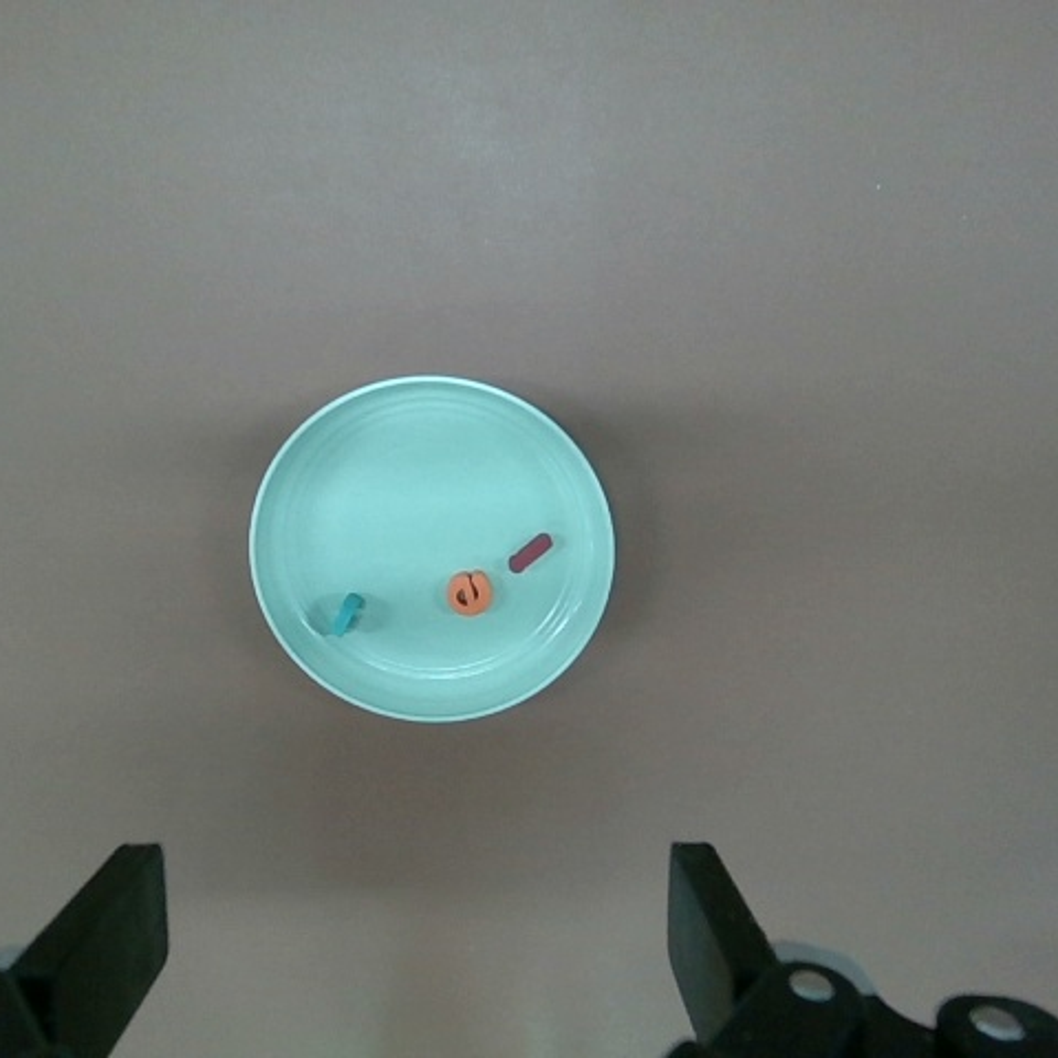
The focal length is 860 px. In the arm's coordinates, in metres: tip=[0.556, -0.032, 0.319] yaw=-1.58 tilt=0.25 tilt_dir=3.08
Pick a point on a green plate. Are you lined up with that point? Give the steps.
Green plate: at (415, 483)
Where the gripper would land: (461, 458)
Error right in the image ≈ -0.026 m
Error up in the image ≈ -0.013 m
Image right, in the arm's axes = (cos(yaw), sin(yaw)) = (cos(-1.58), sin(-1.58)) = (-0.009, -1.000)
Image up, in the arm's axes = (-sin(yaw), cos(yaw)) = (1.000, -0.009)
Move = error right * image right + error up * image up = -0.026 * (-0.009, -1.000) + (-0.013) * (1.000, -0.009) = (-0.013, 0.026) m
Goal = tip + move = (0.556, -0.032) + (-0.013, 0.026) = (0.543, -0.006) m
Length of the move = sqrt((-0.013)^2 + 0.026^2) = 0.029 m
Lined up (within 0.02 m)? 0.029 >= 0.02, so no
